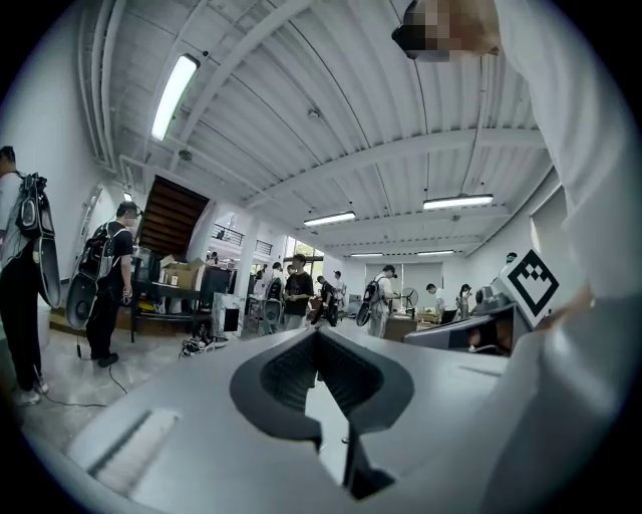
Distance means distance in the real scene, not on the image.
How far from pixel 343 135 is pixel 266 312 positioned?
337.4cm

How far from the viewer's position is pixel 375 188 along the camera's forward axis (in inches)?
96.67

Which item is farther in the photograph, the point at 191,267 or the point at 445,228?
the point at 445,228

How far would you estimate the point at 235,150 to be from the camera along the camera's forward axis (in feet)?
5.887

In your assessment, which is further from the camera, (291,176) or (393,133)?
(291,176)

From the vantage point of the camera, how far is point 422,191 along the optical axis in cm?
227.5

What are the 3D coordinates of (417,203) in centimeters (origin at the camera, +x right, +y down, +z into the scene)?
(194.7, -104.8, 264.5)

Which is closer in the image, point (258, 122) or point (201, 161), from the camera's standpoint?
point (258, 122)

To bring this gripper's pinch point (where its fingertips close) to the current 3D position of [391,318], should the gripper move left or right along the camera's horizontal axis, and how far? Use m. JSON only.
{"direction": "right", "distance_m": 1.195}

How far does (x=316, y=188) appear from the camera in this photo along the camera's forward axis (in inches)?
105.20

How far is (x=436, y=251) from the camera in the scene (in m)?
4.232

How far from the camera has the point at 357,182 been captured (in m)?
2.383

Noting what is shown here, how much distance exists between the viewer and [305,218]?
3.974 meters

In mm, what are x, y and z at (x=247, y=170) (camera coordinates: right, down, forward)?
(-1253, -1462, 2243)

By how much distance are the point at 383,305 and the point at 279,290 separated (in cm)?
202.1

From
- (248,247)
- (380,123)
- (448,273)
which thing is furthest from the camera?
(448,273)

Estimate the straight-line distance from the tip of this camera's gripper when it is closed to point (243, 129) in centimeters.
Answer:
235.8

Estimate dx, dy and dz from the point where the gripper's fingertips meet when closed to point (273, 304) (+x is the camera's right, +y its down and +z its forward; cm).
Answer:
(-99.9, 98.1, 290.7)

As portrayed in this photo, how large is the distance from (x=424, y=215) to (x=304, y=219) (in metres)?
2.956

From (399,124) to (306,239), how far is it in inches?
146.24

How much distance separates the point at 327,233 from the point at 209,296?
3.482m

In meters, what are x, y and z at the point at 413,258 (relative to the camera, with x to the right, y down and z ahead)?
(3.187, 0.103, 4.705)

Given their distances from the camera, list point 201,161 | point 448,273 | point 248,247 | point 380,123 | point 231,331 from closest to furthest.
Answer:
point 380,123 < point 201,161 < point 231,331 < point 248,247 < point 448,273

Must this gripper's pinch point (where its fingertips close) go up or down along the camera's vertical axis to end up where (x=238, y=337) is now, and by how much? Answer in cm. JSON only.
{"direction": "down", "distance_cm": 152.4}

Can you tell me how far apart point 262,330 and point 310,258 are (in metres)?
2.776

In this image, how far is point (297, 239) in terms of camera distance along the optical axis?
454.9 centimetres

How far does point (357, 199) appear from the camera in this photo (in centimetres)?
287.7
